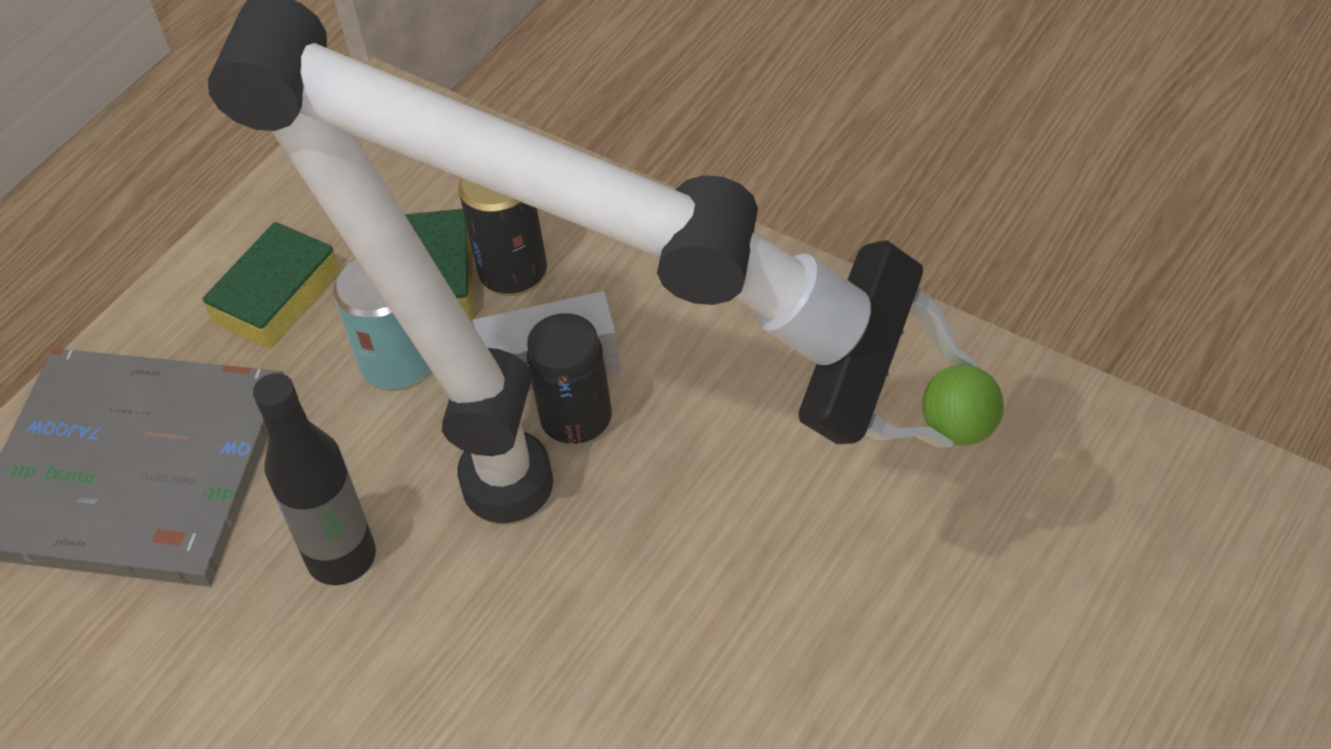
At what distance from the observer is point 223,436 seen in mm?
1510

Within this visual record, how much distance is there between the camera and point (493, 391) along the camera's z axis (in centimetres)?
135.3

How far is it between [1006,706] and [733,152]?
5.414ft

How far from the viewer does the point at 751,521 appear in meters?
1.44

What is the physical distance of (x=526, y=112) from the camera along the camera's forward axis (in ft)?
9.64

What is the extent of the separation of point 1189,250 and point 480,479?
1568mm

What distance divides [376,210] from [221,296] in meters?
0.44

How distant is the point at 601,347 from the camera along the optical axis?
1450 millimetres

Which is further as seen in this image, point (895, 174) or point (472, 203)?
point (895, 174)

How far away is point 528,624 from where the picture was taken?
1.40 m

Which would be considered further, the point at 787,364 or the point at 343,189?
the point at 787,364

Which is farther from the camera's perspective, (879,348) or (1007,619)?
(1007,619)

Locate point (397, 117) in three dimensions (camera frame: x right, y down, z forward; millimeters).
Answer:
(-172, -166, 1112)

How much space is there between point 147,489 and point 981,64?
186.4 centimetres

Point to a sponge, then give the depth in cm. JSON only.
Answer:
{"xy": [271, 284], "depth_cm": 159.4}

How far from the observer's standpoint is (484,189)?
1.53 meters

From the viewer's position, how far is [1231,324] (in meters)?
2.56

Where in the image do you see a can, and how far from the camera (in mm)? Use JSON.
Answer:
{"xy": [503, 239], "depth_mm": 1549}

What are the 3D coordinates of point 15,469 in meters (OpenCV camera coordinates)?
(-0.566, 0.082, 1.503)
